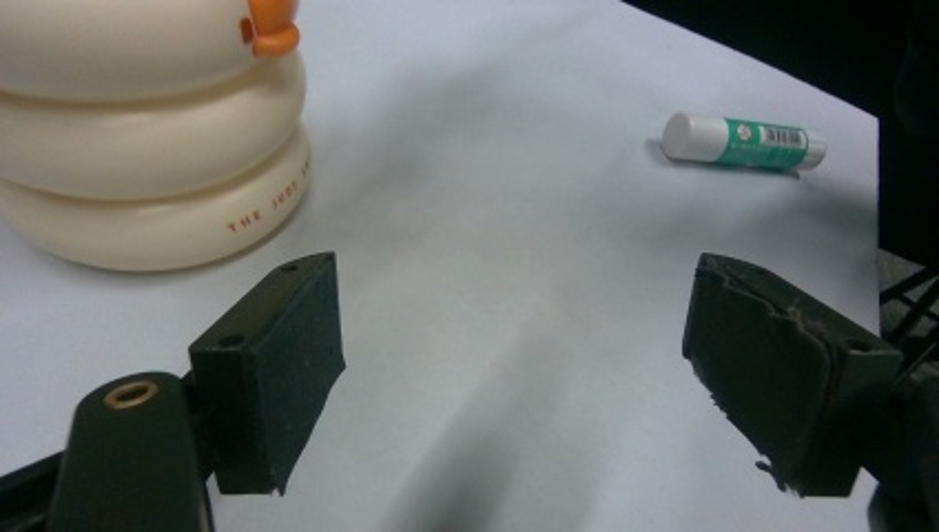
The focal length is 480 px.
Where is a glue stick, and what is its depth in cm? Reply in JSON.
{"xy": [725, 140], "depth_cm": 26.9}
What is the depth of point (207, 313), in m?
0.161
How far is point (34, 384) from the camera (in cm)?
13.6
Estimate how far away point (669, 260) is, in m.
0.225
